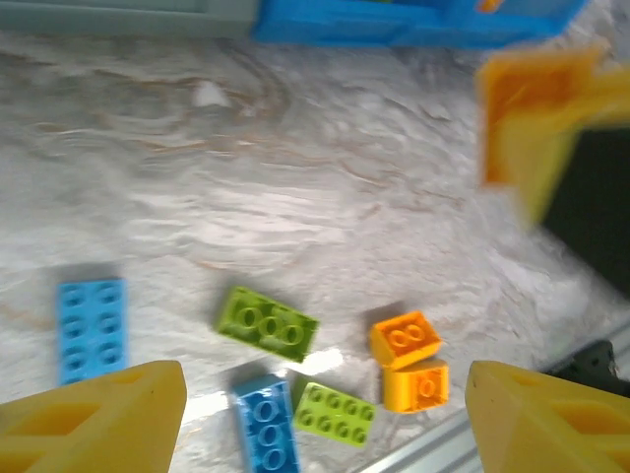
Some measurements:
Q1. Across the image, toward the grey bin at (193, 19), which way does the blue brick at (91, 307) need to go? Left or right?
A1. right

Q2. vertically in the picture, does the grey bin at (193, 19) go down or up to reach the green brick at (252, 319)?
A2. down

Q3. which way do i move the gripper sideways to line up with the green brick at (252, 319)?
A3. left

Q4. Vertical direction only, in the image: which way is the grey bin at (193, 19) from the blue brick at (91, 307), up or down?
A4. up

